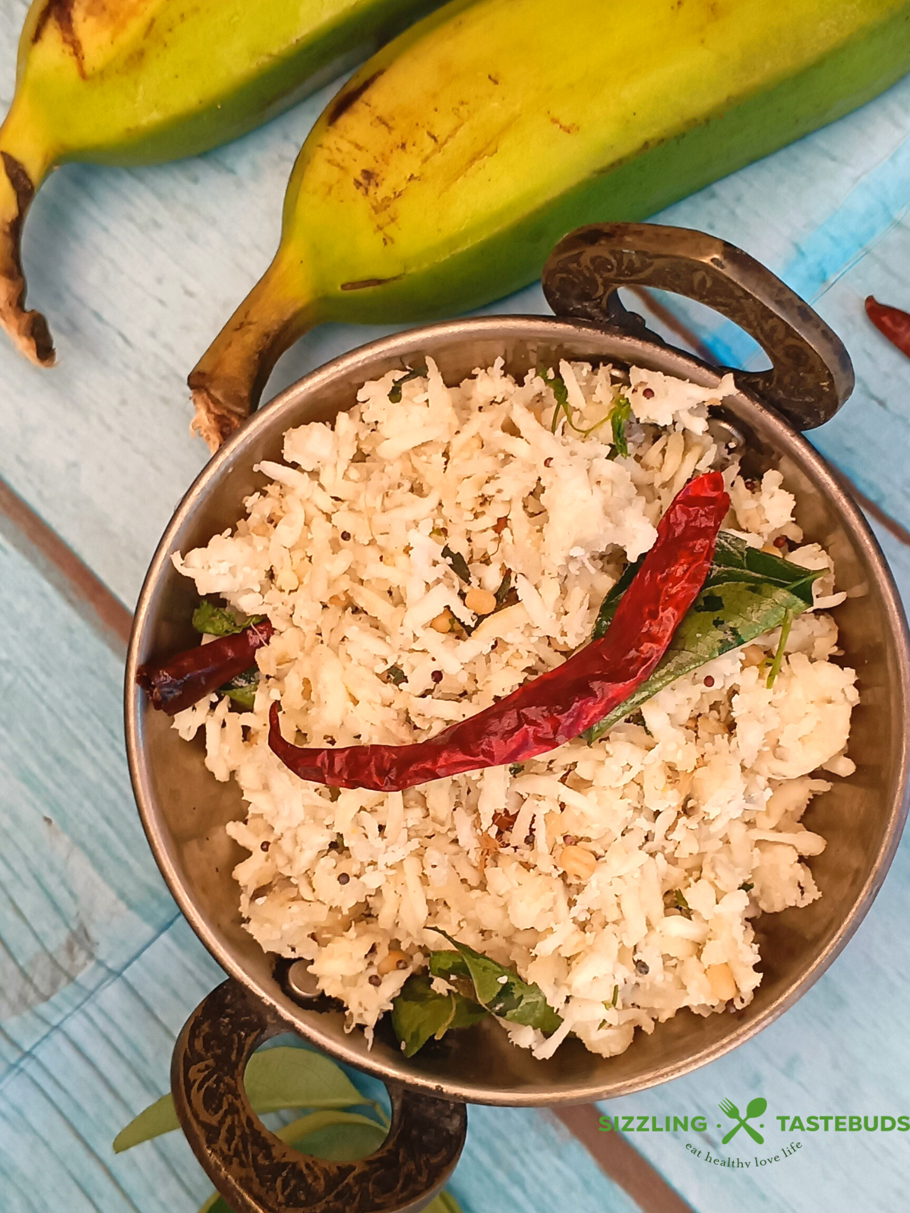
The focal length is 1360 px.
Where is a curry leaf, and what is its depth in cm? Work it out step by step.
Location: (262, 1091)
Edge pixels: (114, 1139), (342, 1071)
Size in the image = √((342 − 114)² + (1139 − 1071)²) = 238 px
Physical size ≈ 4.7 cm
Depth = focal length × physical size / size in the image = 1360 × 4.7 / 238 = 26.9 cm
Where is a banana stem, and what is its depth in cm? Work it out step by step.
Location: (248, 354)
Edge pixels: (201, 434), (299, 267)
Size in the image = √((299 − 201)² + (434 − 267)²) = 194 px
Physical size ≈ 3.6 cm
Depth = focal length × physical size / size in the image = 1360 × 3.6 / 194 = 25.2 cm
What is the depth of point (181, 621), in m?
0.25
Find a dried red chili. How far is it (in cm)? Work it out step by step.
Location: (556, 687)
Edge pixels: (330, 785), (727, 508)
Size in the image = √((727 − 330)² + (785 − 508)²) = 484 px
Physical size ≈ 8.0 cm
Depth = focal length × physical size / size in the image = 1360 × 8.0 / 484 = 22.5 cm
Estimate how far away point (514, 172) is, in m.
0.24
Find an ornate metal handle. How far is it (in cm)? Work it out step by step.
Location: (716, 287)
Edge pixels: (565, 238), (852, 376)
Size in the image = √((852 − 565)² + (376 − 238)²) = 318 px
Physical size ≈ 5.0 cm
Depth = focal length × physical size / size in the image = 1360 × 5.0 / 318 = 21.4 cm
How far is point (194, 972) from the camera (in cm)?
28.4
